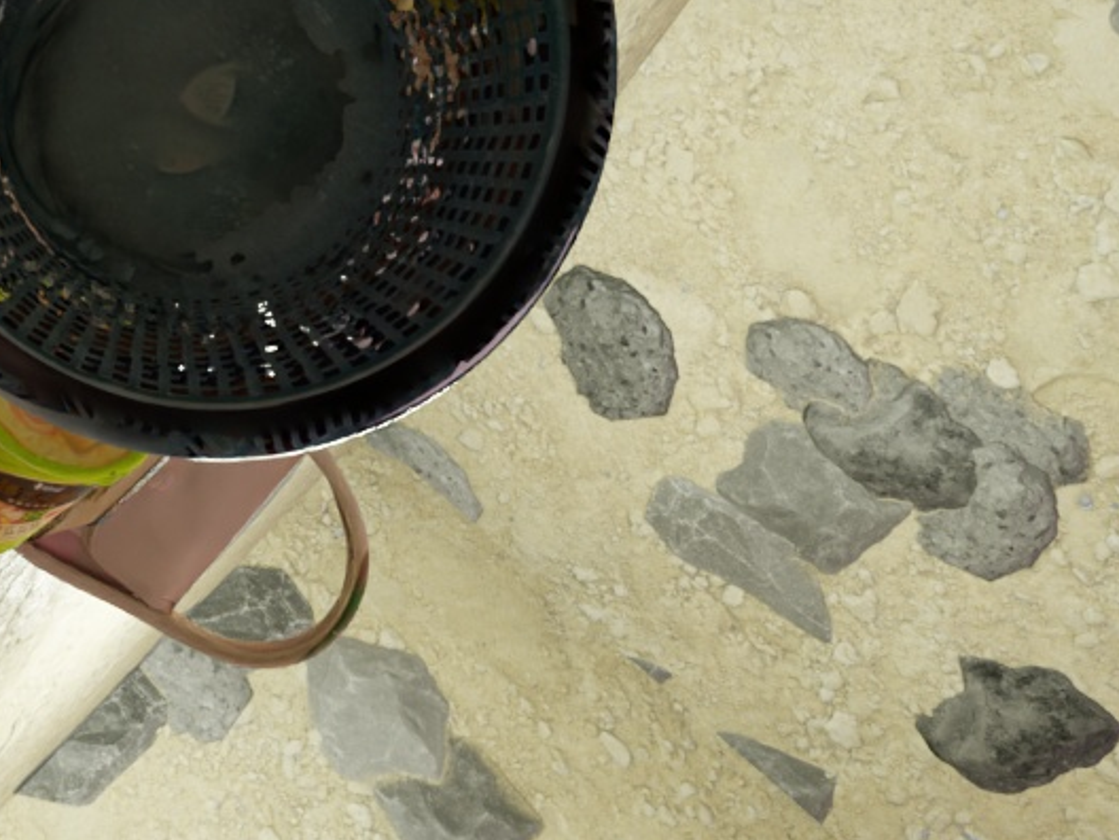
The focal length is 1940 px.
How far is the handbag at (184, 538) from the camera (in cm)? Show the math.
Opposite edges: (18, 550), (368, 531)
Physical size ~ 22.5 cm
Apparent size = sqrt((368 - 18)**2 + (550 - 531)**2) = 351 px
Depth = focal length * physical size / apparent size = 1940 * 22.5 / 351 = 124.4 cm
